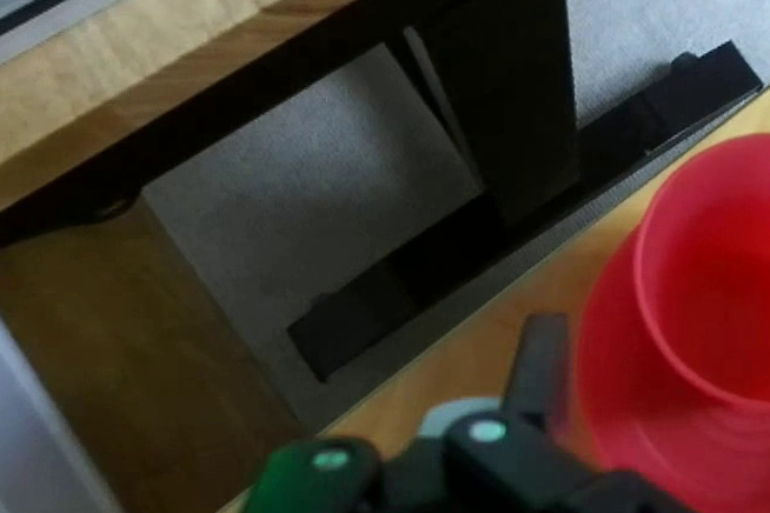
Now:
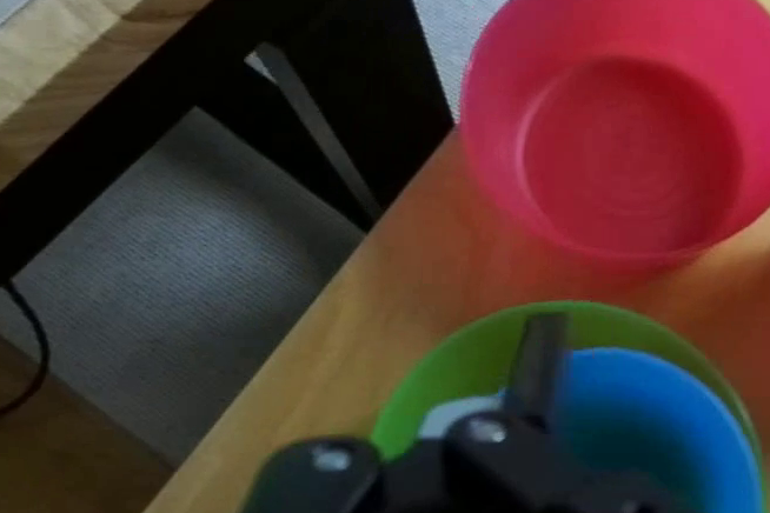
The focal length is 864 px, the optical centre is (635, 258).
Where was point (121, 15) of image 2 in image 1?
[261, 8]
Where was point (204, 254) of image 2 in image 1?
[307, 125]
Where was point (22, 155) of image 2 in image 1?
[134, 120]
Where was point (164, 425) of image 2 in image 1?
[229, 278]
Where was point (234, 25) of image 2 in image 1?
[375, 18]
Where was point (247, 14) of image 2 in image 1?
[391, 9]
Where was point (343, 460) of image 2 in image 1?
on the gripper
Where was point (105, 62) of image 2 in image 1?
[234, 48]
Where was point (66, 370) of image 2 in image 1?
[156, 197]
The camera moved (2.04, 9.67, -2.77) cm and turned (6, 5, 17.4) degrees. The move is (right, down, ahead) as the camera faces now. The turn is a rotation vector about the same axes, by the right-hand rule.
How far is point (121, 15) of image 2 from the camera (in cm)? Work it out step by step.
Same point in image 1: (261, 8)
Lens distortion: small
Without the rotation = (261, 8) rotated by (-6, -5, -17.4) degrees = (130, 230)
Disparity in y = 230 − 15 = 215 px
Pixels from centre = 230 − 258 = -28 px
Depth = (focal length × move down − pixels from centre × move ahead) ÷ disparity = (864 × 9.67 − (-28) × (-2.77)) ÷ 215 = (8354.88 − 77.56) ÷ 215 = 8277.32 ÷ 215 = 38.5 cm
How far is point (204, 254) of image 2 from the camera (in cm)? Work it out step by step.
Same point in image 1: (307, 125)
Lens distortion: small
Without the rotation = (307, 125) rotated by (-6, -5, -17.4) degrees = (208, 331)
Disparity in y = 331 − 254 = 77 px
Pixels from centre = 331 − 258 = 73 px
Depth = (focal length × move down − pixels from centre × move ahead) ÷ disparity = (864 × 9.67 − 73 × (-2.77)) ÷ 77 = (8354.88 − (-202.21)) ÷ 77 = 8557.09 ÷ 77 = 111.1 cm
